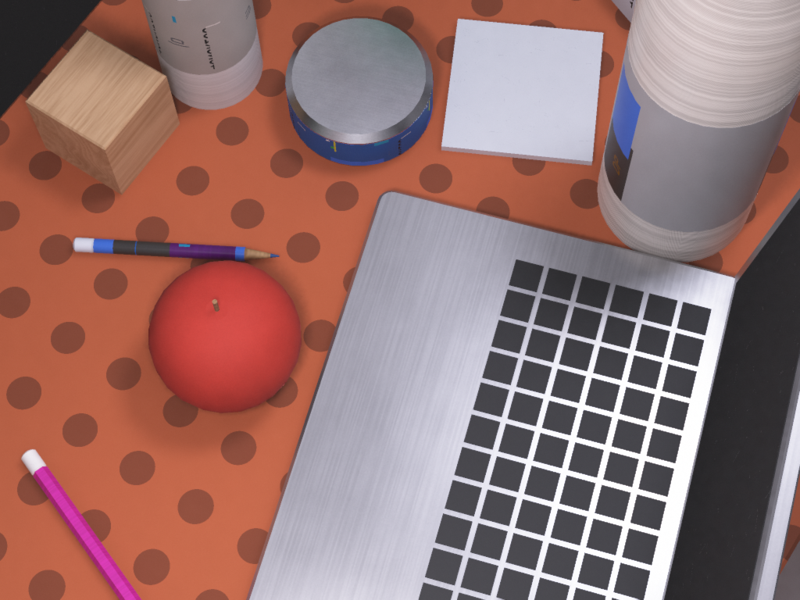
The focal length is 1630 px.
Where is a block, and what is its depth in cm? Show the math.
Pixel: (104, 111)
Edges: (53, 69), (155, 152)
Size in pixels = √((155 − 53)² + (152 − 69)²) = 132 px
True size ≈ 7.6 cm
Distance from the camera = focal length × true size ÷ size in pixels = 1630 × 7.6 ÷ 132 = 93.8 cm
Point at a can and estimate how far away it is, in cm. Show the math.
Pixel: (359, 91)
Edges: (358, 16), (358, 166)
Size in pixels = 166 − 16 = 150 px
True size ≈ 8.8 cm
Distance from the camera = focal length × true size ÷ size in pixels = 1630 × 8.8 ÷ 150 = 95.6 cm
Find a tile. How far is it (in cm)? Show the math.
Pixel: (523, 92)
Edges: (449, 84), (597, 99)
Size in pixels = √((597 − 449)² + (99 − 84)²) = 149 px
True size ≈ 8.7 cm
Distance from the camera = focal length × true size ÷ size in pixels = 1630 × 8.7 ÷ 149 = 95.2 cm
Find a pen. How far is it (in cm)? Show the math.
Pixel: (168, 249)
Edges: (73, 244), (278, 256)
Size in pixels = √((278 − 73)² + (256 − 244)²) = 205 px
True size ≈ 11.6 cm
Distance from the camera = focal length × true size ÷ size in pixels = 1630 × 11.6 ÷ 205 = 92.2 cm
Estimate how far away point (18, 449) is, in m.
0.883
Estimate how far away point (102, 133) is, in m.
0.895
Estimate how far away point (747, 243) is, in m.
0.925
